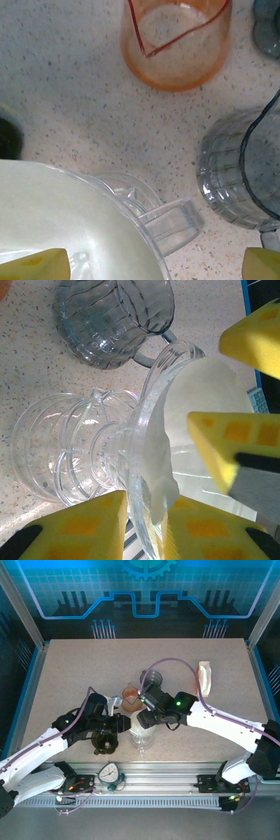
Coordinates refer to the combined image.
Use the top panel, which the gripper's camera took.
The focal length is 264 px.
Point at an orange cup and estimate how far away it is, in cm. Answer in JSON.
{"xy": [174, 47], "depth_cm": 26.3}
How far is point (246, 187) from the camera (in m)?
0.16
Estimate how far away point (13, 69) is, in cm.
26.9
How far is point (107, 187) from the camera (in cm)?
25.8
